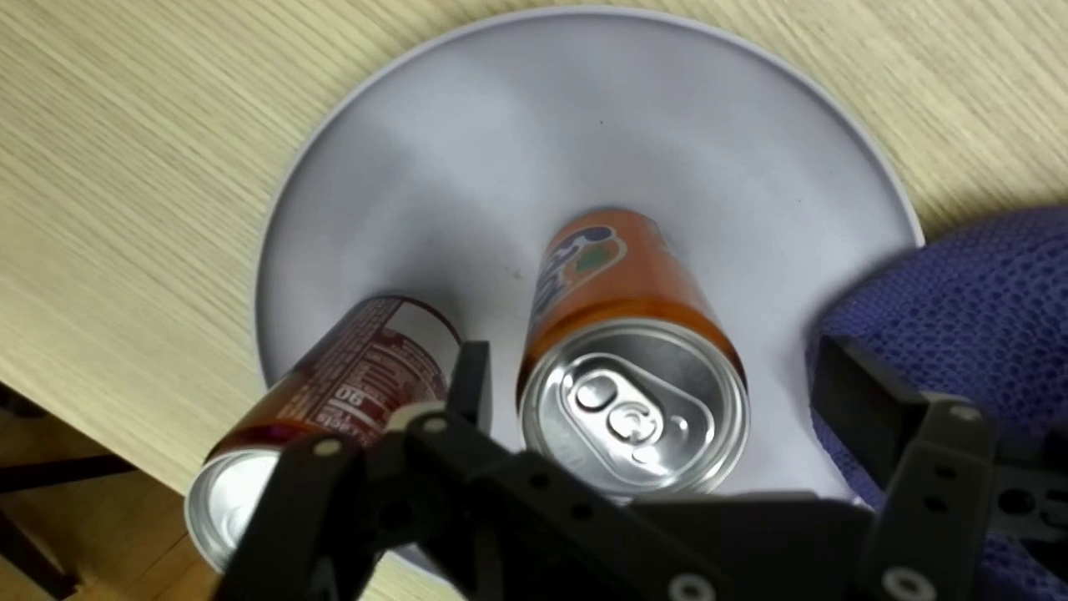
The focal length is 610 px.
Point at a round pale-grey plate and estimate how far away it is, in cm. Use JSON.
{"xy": [584, 100], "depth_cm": 21.5}
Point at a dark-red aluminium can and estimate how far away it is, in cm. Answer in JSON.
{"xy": [334, 396], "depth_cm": 17.8}
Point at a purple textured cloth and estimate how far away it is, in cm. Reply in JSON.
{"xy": [984, 301], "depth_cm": 20.5}
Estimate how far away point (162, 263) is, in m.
0.26
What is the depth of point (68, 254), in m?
0.26
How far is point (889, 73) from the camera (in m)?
0.21
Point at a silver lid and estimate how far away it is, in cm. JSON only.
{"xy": [634, 409], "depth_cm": 14.2}
